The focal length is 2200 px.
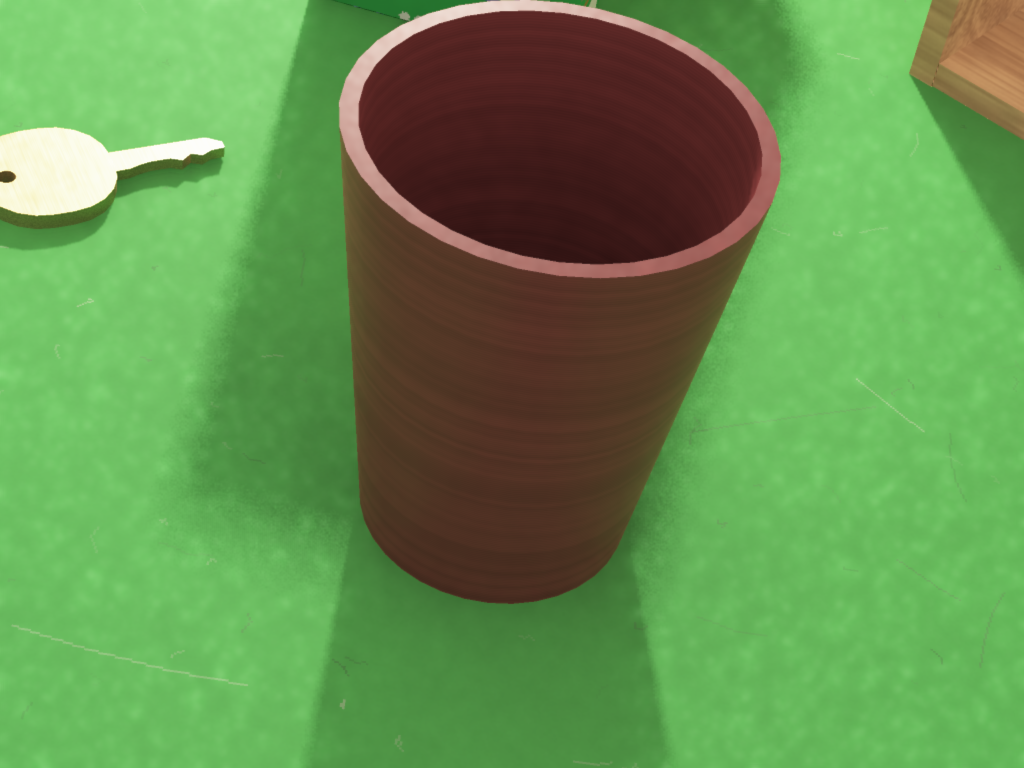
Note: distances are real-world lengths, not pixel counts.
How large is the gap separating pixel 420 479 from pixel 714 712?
6.5 cm

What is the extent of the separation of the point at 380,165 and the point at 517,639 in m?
0.09

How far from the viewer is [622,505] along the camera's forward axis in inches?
14.96

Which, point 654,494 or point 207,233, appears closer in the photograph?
point 654,494

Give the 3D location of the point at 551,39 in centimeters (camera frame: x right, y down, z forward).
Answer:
(0.7, -5.8, 37.3)

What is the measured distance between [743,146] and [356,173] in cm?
6.6

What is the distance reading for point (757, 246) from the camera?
1.541 ft

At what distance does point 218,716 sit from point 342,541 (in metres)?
0.04

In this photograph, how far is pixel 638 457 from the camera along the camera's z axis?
1.210 ft

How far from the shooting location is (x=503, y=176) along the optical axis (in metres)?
0.39

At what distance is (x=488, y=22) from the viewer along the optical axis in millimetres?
368

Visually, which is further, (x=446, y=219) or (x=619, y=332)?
(x=446, y=219)

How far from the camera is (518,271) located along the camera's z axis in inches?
12.67

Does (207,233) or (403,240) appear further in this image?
(207,233)

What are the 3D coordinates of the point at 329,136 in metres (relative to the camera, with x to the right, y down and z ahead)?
(-0.040, -0.054, 0.477)

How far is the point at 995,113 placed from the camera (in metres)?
0.51

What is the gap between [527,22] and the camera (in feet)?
1.22
